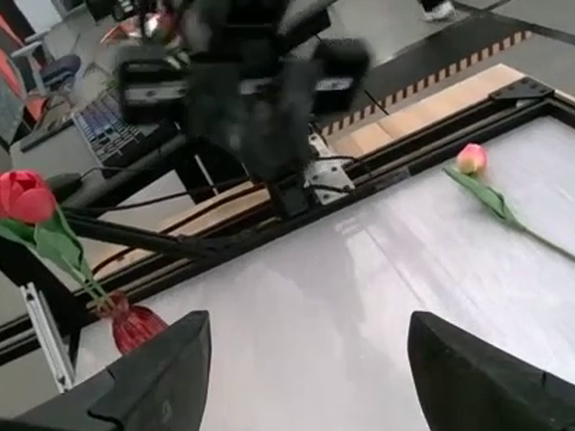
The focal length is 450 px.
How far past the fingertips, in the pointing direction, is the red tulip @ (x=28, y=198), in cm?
20.1 cm
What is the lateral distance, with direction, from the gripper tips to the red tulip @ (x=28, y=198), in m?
0.173 m to the left
